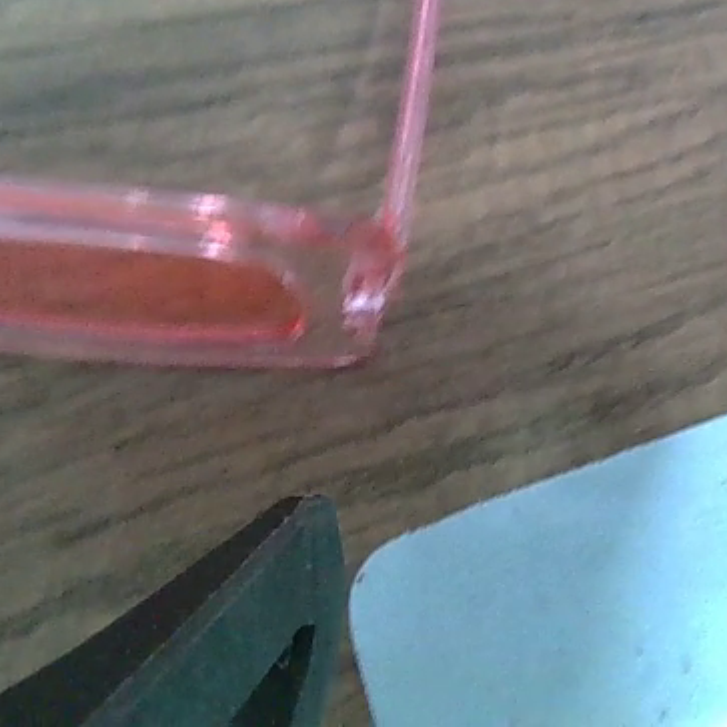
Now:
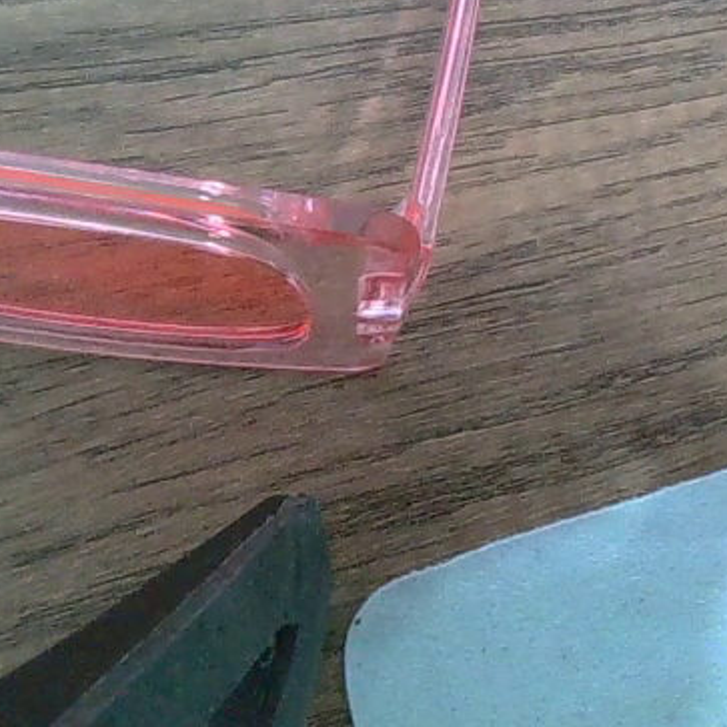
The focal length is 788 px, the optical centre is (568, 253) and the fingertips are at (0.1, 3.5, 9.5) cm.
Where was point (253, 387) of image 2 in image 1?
[257, 380]
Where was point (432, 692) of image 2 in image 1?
[427, 636]
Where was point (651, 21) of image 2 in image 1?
[592, 42]
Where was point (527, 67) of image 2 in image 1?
[484, 88]
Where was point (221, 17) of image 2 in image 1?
[209, 59]
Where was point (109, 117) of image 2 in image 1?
[117, 150]
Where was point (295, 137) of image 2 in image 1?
[282, 160]
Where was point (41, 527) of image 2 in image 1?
[77, 511]
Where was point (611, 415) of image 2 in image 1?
[572, 390]
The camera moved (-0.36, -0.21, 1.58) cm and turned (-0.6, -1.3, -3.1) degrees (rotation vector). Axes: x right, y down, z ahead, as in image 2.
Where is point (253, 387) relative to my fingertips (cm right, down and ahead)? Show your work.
Match in image 1: (257, 380)
Lens distortion: small
Without the rotation = (257, 380) rotated by (0.6, 1.3, 3.1) degrees = (272, 354)
Parallax in y = 354 - 387 = -33 px
Pixels from centre = 354 - 253 = 101 px
Depth = (focal length * move down - pixels from centre * move ahead) / parallax = (788 * (-0.21) - 101 * 1.58) / (-33) = (-165.48 - 159.58) / (-33) = -325.06 / (-33) = 9.9 cm
Right of the camera = (x - centre x) * depth / focal length = (253 - 568) * 9.9 / 788 = -4.0 cm
Down from the camera = (y - centre y) * depth / focal length = (387 - 253) * 9.9 / 788 = 1.7 cm
From the fingertips = (right, down, depth) - fingertips = (-4.0, 1.7, 9.9) - (0.1, 3.5, 9.5) = (-4.1, -1.8, 0.4) cm
Between the fingers? maybe
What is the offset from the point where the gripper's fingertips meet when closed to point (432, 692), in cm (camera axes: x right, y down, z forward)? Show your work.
Match in image 1: (427, 636)
Lens distortion: small
Without the rotation = (427, 636) rotated by (0.6, 1.3, 3.1) degrees = (426, 617)
Parallax in y = 617 - 692 = -75 px
Pixels from centre = 617 - 253 = 364 px
Depth = (focal length * move down - pixels from centre * move ahead) / parallax = (788 * (-0.21) - 364 * 1.58) / (-75) = (-165.48 - 575.12) / (-75) = -740.6 / (-75) = 9.9 cm
Right of the camera = (x - centre x) * depth / focal length = (432 - 568) * 9.9 / 788 = -1.7 cm
Down from the camera = (y - centre y) * depth / focal length = (692 - 253) * 9.9 / 788 = 5.5 cm
From the fingertips = (right, down, depth) - fingertips = (-1.7, 5.5, 9.9) - (0.1, 3.5, 9.5) = (-1.8, 2.0, 0.4) cm
Between the fingers? no
